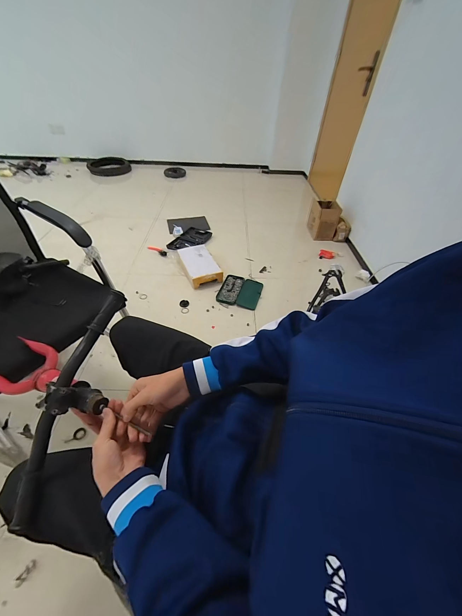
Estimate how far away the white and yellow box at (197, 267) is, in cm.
162.6
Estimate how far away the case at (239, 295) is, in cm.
149.9
